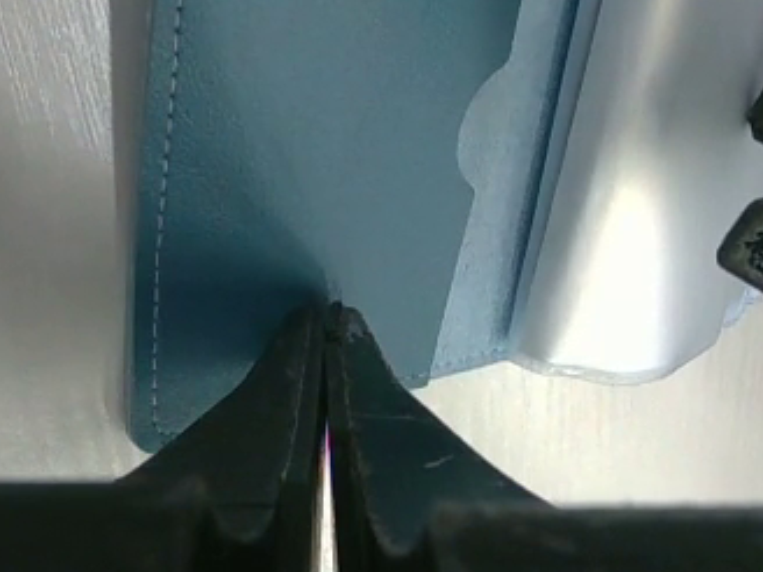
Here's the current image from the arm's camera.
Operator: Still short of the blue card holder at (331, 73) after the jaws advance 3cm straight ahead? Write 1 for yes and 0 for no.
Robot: 0
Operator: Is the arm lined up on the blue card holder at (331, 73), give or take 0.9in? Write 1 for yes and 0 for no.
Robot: 0
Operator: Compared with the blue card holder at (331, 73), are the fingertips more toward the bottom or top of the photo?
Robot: bottom
